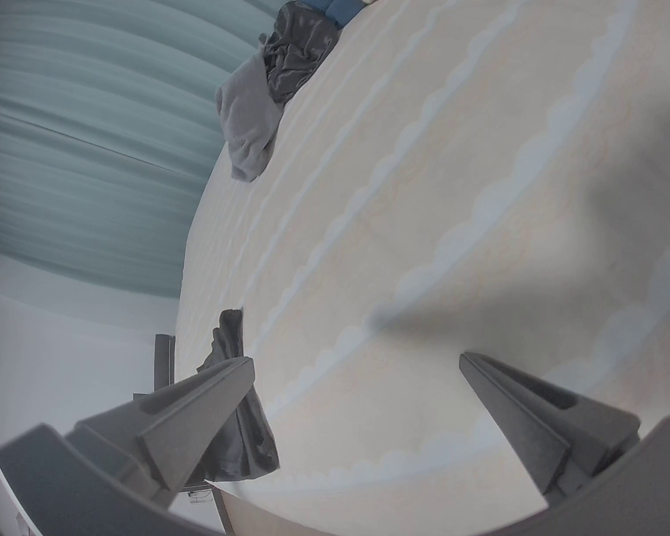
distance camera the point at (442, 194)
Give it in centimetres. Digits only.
10.7
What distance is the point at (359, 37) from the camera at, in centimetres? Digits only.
20.9
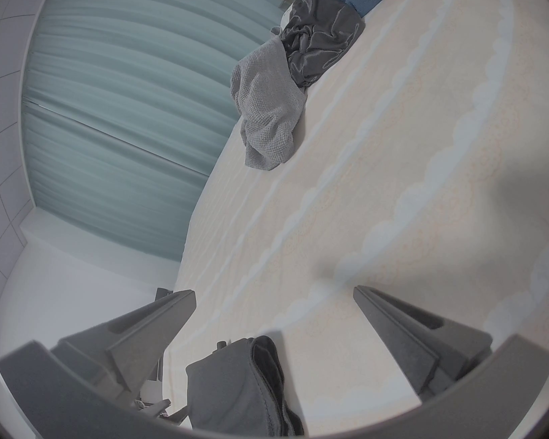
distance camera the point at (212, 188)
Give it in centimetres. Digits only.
87.7
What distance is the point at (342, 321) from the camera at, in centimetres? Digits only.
10.0
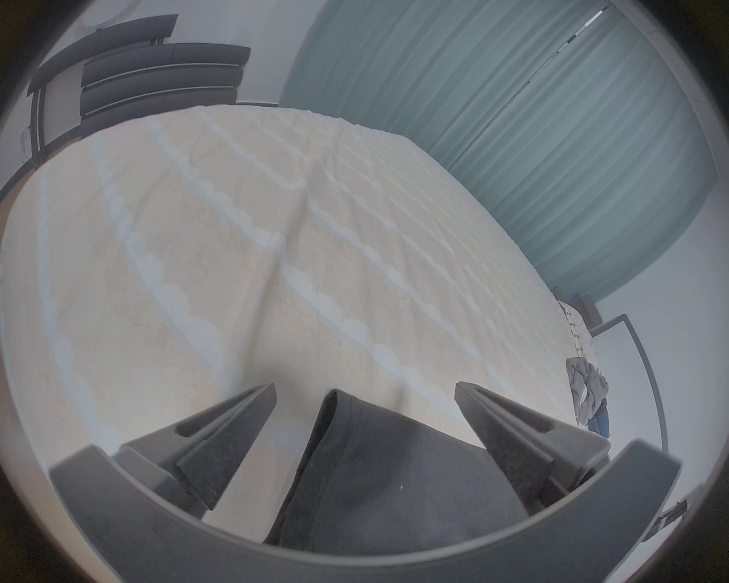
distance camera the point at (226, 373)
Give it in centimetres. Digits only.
8.3
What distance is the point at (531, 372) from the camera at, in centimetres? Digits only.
26.7
